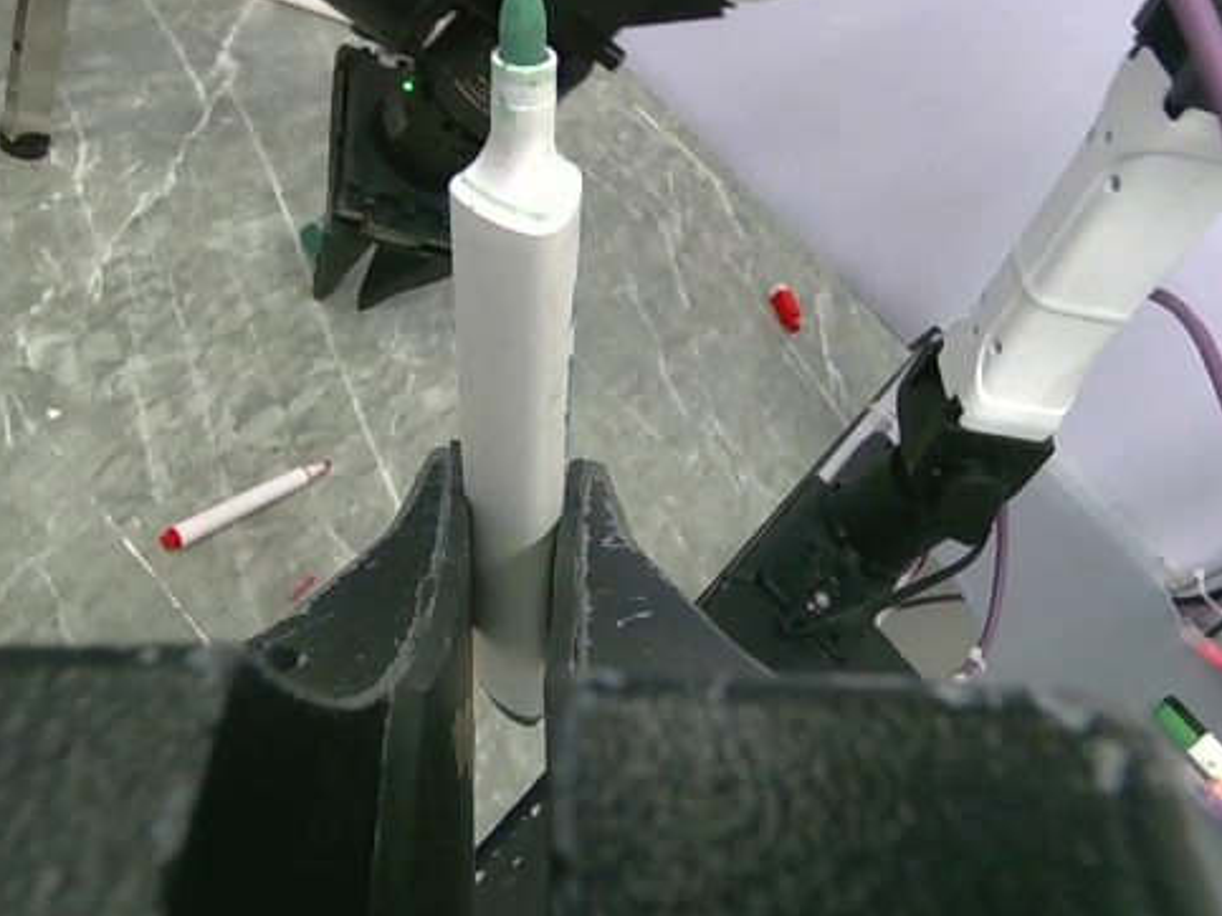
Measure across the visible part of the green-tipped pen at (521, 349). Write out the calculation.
Physical span ~ 1.2 cm
Opposite edges: (456, 346), (572, 352)
Span in pixels = sqrt((572 - 456)**2 + (352 - 346)**2) = 116 px
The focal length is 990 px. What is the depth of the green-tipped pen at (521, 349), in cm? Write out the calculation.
Depth = focal length * physical span / span in pixels = 990 * 1.2 / 116 = 10.2 cm
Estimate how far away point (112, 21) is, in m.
0.58
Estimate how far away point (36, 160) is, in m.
0.50
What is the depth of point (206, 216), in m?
0.53
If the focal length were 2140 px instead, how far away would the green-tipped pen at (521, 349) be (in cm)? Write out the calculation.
Depth = focal length * physical span / span in pixels = 2140 * 1.2 / 116 = 22.1 cm
